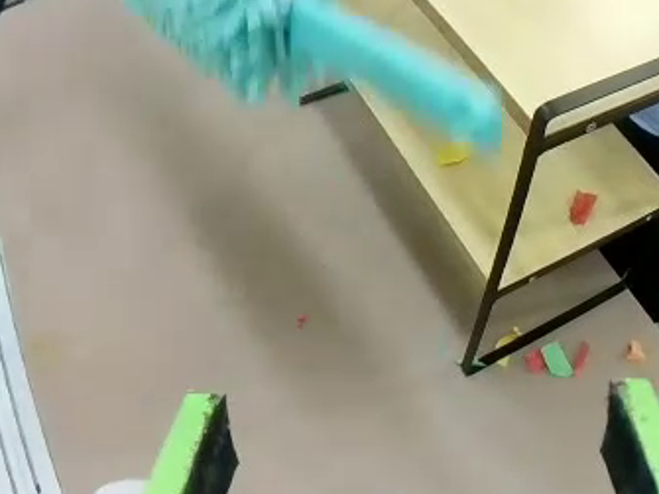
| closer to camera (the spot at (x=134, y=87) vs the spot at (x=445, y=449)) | The spot at (x=445, y=449). |
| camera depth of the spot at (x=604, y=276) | 28.1 inches. |
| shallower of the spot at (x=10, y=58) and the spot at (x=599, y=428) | The spot at (x=599, y=428). |
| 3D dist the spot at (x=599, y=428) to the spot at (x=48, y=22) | 35.9 inches. |
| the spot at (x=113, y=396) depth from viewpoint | 26.3 inches. |
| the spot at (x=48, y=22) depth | 38.3 inches. |
